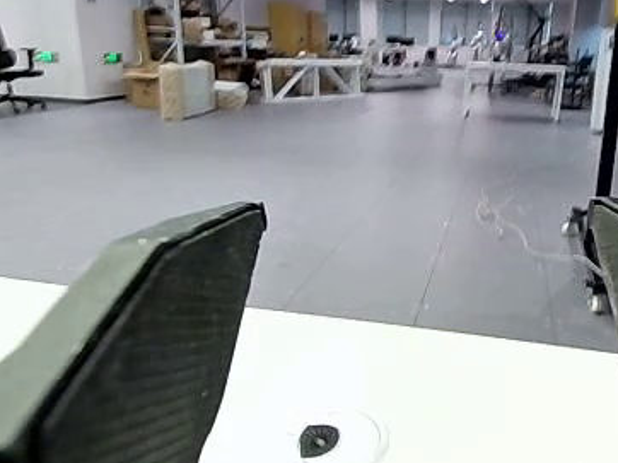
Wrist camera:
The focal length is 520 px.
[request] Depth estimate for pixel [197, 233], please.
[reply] 0.082 m
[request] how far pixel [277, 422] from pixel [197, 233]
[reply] 0.296 m
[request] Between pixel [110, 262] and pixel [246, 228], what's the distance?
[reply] 0.027 m
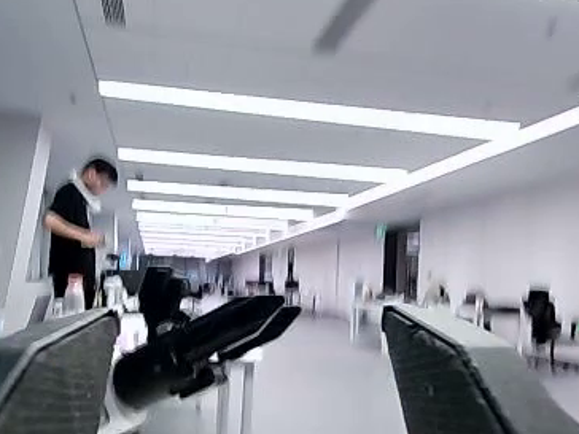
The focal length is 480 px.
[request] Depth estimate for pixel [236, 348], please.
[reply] 0.348 m
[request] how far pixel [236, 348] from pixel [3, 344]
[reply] 0.294 m
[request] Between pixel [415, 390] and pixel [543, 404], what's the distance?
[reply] 0.023 m
